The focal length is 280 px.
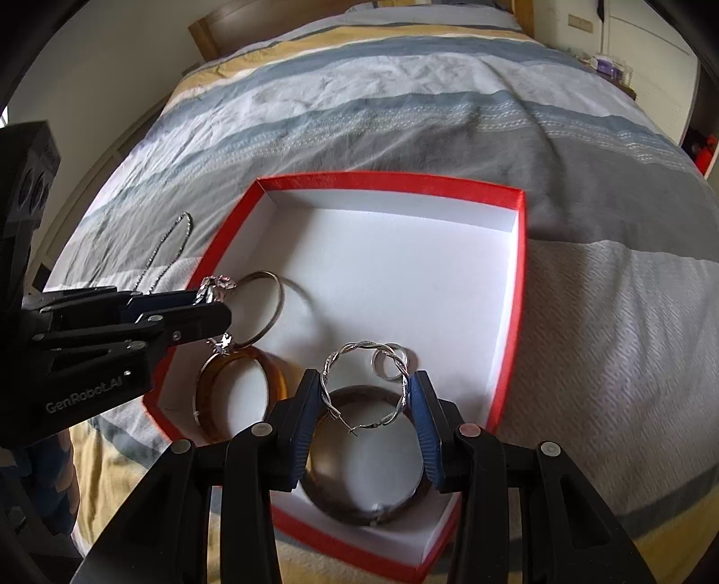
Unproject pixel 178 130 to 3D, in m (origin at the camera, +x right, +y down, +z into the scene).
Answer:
(-0.556, -0.522, 0.555)

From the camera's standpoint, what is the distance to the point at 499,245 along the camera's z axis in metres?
0.158

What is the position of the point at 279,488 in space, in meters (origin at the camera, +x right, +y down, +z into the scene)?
(-0.025, 0.052, 0.064)

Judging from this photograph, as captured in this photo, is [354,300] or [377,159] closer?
[354,300]

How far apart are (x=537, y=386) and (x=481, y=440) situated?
0.243 feet

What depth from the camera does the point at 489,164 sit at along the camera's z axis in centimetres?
19.5

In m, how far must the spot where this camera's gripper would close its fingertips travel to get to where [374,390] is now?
0.015

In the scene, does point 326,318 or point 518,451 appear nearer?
point 518,451

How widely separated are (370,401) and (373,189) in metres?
0.133

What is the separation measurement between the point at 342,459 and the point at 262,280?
0.443ft

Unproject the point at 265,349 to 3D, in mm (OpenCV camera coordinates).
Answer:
(-65, 28, 171)

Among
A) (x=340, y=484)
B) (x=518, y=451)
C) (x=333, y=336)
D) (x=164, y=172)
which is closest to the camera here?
(x=518, y=451)

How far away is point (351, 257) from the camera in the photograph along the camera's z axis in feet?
0.607

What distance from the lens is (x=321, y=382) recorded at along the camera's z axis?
115mm

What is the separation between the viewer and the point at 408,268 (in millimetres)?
170

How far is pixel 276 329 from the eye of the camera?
176 mm

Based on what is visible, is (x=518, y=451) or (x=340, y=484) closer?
(x=518, y=451)

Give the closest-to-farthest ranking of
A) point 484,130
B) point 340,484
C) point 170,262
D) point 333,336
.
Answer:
point 340,484 → point 333,336 → point 484,130 → point 170,262

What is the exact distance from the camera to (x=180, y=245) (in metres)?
0.247

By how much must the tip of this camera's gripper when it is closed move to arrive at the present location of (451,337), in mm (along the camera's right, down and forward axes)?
(46, -20, 16)

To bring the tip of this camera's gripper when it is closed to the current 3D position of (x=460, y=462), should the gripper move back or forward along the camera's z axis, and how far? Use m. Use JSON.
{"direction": "back", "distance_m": 0.062}

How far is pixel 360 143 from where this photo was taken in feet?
0.806

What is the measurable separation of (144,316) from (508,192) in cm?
19.9

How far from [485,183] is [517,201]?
0.071 ft

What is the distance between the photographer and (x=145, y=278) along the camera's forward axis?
242 millimetres

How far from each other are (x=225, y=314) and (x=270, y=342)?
4.1 cm

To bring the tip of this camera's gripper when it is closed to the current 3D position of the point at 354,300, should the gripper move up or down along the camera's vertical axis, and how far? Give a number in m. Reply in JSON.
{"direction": "up", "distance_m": 0.040}
